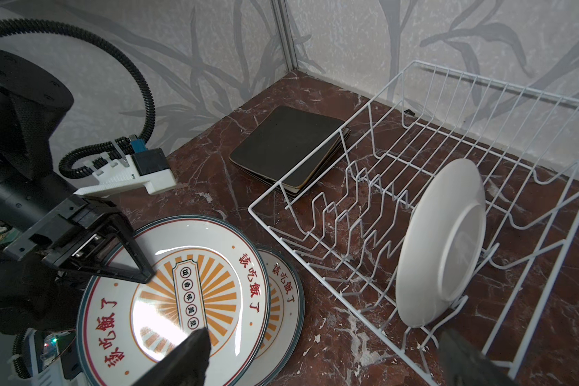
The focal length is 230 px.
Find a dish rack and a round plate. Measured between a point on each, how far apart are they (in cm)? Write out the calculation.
Dish rack: pixel (536, 139), depth ≈ 45.3 cm
Round plate: pixel (209, 285), depth ≈ 28.8 cm
Difference in the image plane ≈ 60.0 cm
Depth difference = 45.3 - 28.8 = 16.5 cm
Straight-line distance = sqrt(difference in the image plane^2 + depth difference^2) = sqrt(60.0^2 + 16.5^2) = 62.2 cm
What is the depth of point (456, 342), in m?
0.082
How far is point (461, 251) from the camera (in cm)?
26.3
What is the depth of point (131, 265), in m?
0.272
